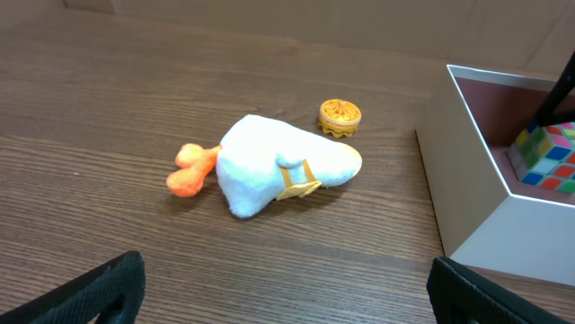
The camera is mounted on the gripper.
the box at pixel <506, 219> lateral offset: 0.148 m to the right
TCP to the box at pixel <506, 219> along tool axis: 0.088 m
